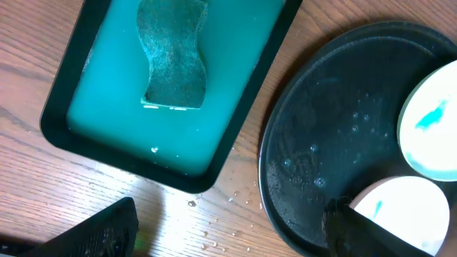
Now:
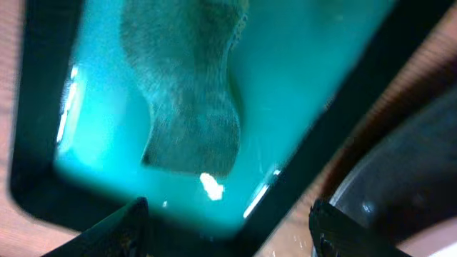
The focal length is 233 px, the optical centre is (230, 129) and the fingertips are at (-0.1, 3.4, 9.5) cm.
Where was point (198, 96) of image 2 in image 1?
[181, 53]
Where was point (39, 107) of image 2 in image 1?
[75, 60]
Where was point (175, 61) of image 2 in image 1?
[168, 31]
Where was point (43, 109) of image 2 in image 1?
[76, 63]
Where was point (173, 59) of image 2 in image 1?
[167, 30]
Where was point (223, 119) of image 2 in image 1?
[196, 69]
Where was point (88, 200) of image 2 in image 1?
[92, 144]
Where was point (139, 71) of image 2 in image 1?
[146, 38]
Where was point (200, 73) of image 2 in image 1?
[183, 39]
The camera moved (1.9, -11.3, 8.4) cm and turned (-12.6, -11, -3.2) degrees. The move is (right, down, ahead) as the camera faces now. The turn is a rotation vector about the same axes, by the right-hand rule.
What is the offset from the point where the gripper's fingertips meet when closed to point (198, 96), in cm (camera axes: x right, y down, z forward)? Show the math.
Same point in image 1: (181, 53)
Lens distortion: small
Corrected for the turn = (181, 53) rotated by (12.6, 11, 3.2) degrees = (230, -9)
Parallax in y = -9 − 96 = -105 px
Pixels from centre = -9 − 129 = -138 px
Depth = (focal length × move down − pixels from centre × move ahead) / parallax = (233 × (-11.3) − (-138) × 8.4) / (-105) = (-2632.9 − (-1159.2)) / (-105) = -1473.7 / (-105) = 14.0 cm
Right of the camera = (x − centre x) × depth / focal length = (198 − 230) × 14.0 / 233 = -1.9 cm
Down from the camera = (y − centre y) × depth / focal length = (96 − 129) × 14.0 / 233 = -2.0 cm
From the fingertips = (right, down, depth) − fingertips = (-1.9, -2.0, 14.0) − (-0.1, 3.4, 9.5) = (-1.8, -5.4, 4.5) cm
Between the fingers? no
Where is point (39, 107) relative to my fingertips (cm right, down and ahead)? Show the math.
Same point in image 1: (75, 60)
Lens distortion: small
Corrected for the turn = (75, 60) rotated by (12.6, 11, 3.2) degrees = (127, 2)
Parallax in y = 2 − 107 = -105 px
Pixels from centre = 2 − 129 = -127 px
Depth = (focal length × move down − pixels from centre × move ahead) / parallax = (233 × (-11.3) − (-127) × 8.4) / (-105) = (-2632.9 − (-1066.8)) / (-105) = -1566.1 / (-105) = 14.9 cm
Right of the camera ≈ -12.4 cm
Down from the camera ≈ -1.4 cm
From the fingertips = (right, down, depth) − fingertips = (-12.4, -1.4, 14.9) − (-0.1, 3.4, 9.5) = (-12.3, -4.8, 5.4) cm
Between the fingers? no
